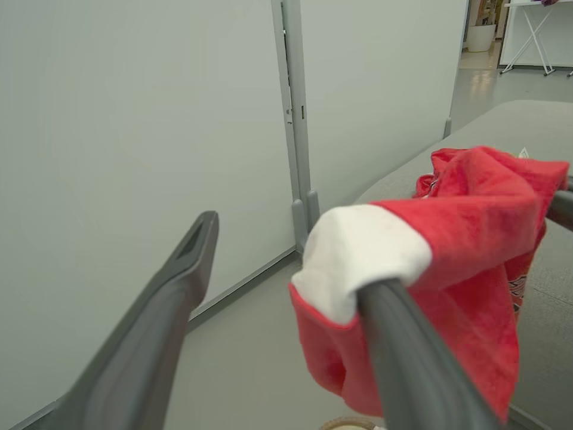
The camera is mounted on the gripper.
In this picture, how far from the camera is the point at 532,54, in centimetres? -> around 318.1 centimetres
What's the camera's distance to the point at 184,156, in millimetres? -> around 589 millimetres
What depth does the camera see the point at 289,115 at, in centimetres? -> around 75.5 centimetres
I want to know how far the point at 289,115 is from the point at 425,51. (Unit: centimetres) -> around 69.6 centimetres
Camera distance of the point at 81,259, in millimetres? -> around 518 millimetres
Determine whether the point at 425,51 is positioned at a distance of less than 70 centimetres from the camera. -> no
